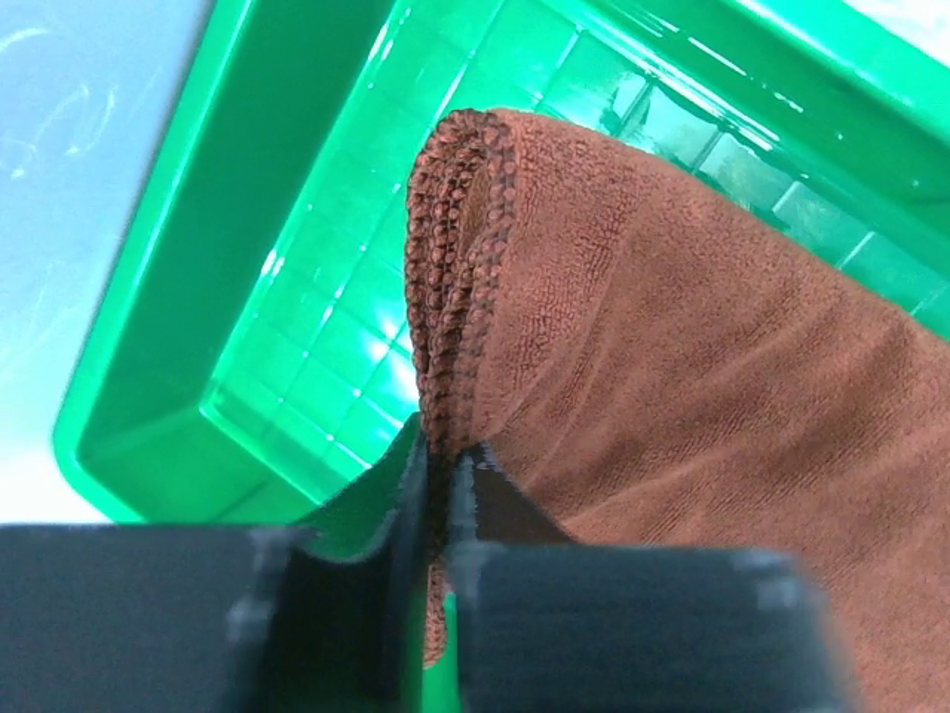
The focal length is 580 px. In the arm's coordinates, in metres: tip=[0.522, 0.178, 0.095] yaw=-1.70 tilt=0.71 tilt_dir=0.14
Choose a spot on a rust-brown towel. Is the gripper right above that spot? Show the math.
Rust-brown towel: at (671, 375)
Going straight down, the gripper lands at: (503, 370)
Error right in the image ≈ 0.057 m
Error up in the image ≈ 0.009 m
Image right, in the arm's axes = (cos(yaw), sin(yaw)) = (cos(-1.70), sin(-1.70)) = (-0.129, -0.992)
Image up, in the arm's axes = (-sin(yaw), cos(yaw)) = (0.992, -0.129)
Move = error right · image right + error up · image up = 0.057 · (-0.129, -0.992) + 0.009 · (0.992, -0.129) = (0.002, -0.058) m
New position = tip + move = (0.522, 0.178) + (0.002, -0.058) = (0.524, 0.120) m
Length of the move = √(0.002² + (-0.058)²) = 0.058 m
Lined up (within 0.02 m)? 0.058 ≥ 0.02, so no
